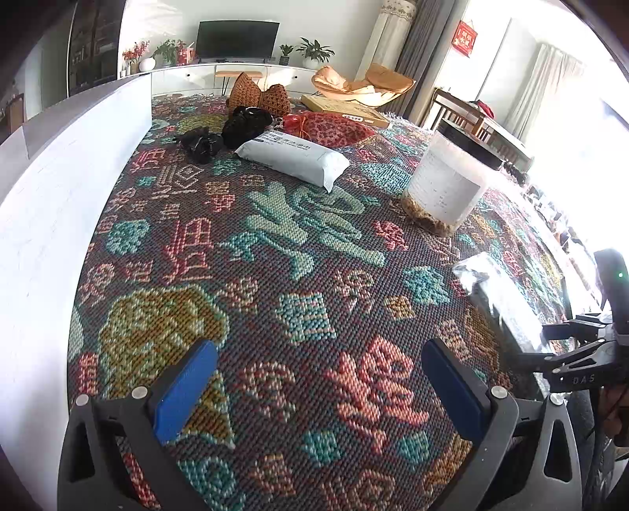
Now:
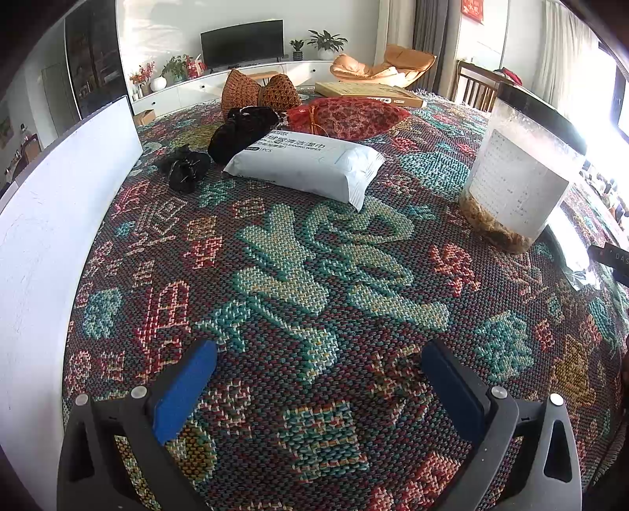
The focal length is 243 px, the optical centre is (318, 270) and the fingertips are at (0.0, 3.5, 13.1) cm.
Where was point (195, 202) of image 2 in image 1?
[210, 170]
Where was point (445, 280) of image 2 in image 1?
[383, 240]
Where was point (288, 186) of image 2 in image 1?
[280, 170]
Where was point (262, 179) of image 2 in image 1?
[262, 163]
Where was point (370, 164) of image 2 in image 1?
[339, 165]
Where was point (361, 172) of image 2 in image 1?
[333, 169]
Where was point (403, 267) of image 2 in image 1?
[355, 228]
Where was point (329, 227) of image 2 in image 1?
[308, 199]
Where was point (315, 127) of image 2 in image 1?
[302, 133]
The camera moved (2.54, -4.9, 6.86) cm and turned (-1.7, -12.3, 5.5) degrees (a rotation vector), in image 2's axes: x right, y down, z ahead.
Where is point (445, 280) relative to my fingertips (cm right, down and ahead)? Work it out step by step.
Same point in image 1: (383, 240)
Lens distortion: significant, but it mostly cancels in the depth
With the camera's turn undone = (383, 240) rotated by (1.7, 12.3, -5.5) degrees = (440, 220)
Shift in y = 220 - 280 = -60 px
Pixels from centre = 220 - 270 = -50 px
Depth = (focal length * move down - pixels from centre * move ahead) / shift = (243 * (-4.9) - (-50) * 6.86) / (-60) = (-1190.7 - (-343)) / (-60) = -847.7 / (-60) = 14.1 cm
Right of the camera: about 8.2 cm
Down from the camera: about 0.6 cm
From the fingertips = (right, down, depth) - fingertips = (8.2, 0.6, 14.1) - (0.0, 3.5, 13.1) = (8.2, -2.9, 1.0) cm
Between the fingers? no
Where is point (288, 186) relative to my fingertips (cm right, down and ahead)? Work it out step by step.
Same point in image 1: (280, 170)
Lens distortion: too large to triangulate
Estimated depth: about 18.0 cm
Right of the camera: about -2.4 cm
Down from the camera: about -6.6 cm
From the fingertips = (right, down, depth) - fingertips = (-2.4, -6.6, 18.0) - (0.0, 3.5, 13.1) = (-2.4, -10.1, 4.9) cm
Between the fingers? no
